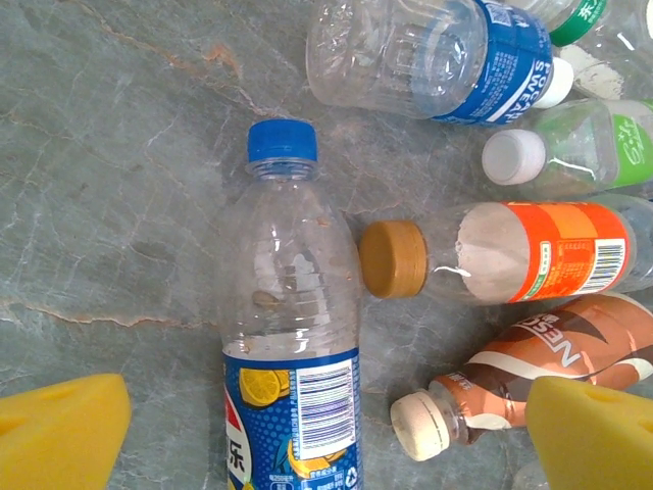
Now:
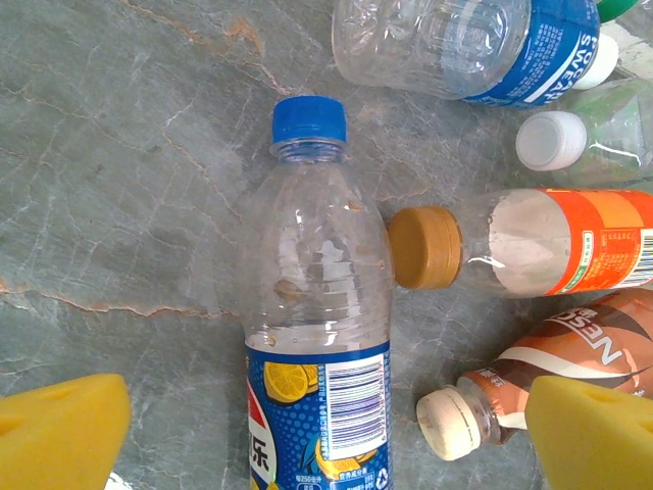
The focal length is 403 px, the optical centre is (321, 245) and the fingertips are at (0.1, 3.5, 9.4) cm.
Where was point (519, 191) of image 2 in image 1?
[483, 204]
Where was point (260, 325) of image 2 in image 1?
[237, 334]
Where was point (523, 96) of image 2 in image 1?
[485, 116]
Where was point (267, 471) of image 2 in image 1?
[243, 471]
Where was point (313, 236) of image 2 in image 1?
[286, 249]
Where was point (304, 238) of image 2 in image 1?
[279, 251]
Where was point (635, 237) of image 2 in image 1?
[589, 247]
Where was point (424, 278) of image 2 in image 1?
[393, 287]
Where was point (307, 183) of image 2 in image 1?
[281, 199]
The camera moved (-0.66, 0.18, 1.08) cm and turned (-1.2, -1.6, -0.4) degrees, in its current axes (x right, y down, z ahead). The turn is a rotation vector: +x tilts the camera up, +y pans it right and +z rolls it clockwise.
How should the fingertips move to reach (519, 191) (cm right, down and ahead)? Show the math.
In image 1: (483, 204)
Lens distortion: small
With the camera's turn undone = (483, 204) rotated by (1.2, 1.6, 0.4) degrees = (497, 196)
Disparity in x = 497 − 519 = -22 px
Pixels from centre = 497 − 321 = 176 px
Depth = (focal length × move right − pixels from centre × move ahead) ÷ disparity = (403 × (-0.66) − 176 × 1.08) ÷ (-22) = (-265.98 − 190.08) ÷ (-22) = -456.06 ÷ (-22) = 20.7 cm
Right of the camera = (x − centre x) × depth ÷ focal length = (519 − 321) × 20.7 ÷ 403 = 10.2 cm
Down from the camera = (y − centre y) × depth ÷ focal length = (191 − 245) × 20.7 ÷ 403 = -2.8 cm
From the fingertips = (right, down, depth) − fingertips = (10.2, -2.8, 20.7) − (0.1, 3.5, 9.4) = (10.1, -6.3, 11.3) cm
Between the fingers? no
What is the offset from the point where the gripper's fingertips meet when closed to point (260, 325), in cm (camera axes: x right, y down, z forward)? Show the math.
In image 1: (237, 334)
Lens distortion: small
With the camera's turn undone = (237, 334) rotated by (1.2, 1.6, 0.4) degrees = (248, 324)
Disparity in x = 248 − 260 = -12 px
Pixels from centre = 248 − 321 = -73 px
Depth = (focal length × move right − pixels from centre × move ahead) ÷ disparity = (403 × (-0.66) − (-73) × 1.08) ÷ (-12) = (-265.98 − (-78.84)) ÷ (-12) = -187.14 ÷ (-12) = 15.6 cm
Right of the camera = (x − centre x) × depth ÷ focal length = (260 − 321) × 15.6 ÷ 403 = -2.4 cm
Down from the camera = (y − centre y) × depth ÷ focal length = (325 − 245) × 15.6 ÷ 403 = 3.1 cm
From the fingertips = (right, down, depth) − fingertips = (-2.4, 3.1, 15.6) − (0.1, 3.5, 9.4) = (-2.5, -0.4, 6.2) cm
Between the fingers? no
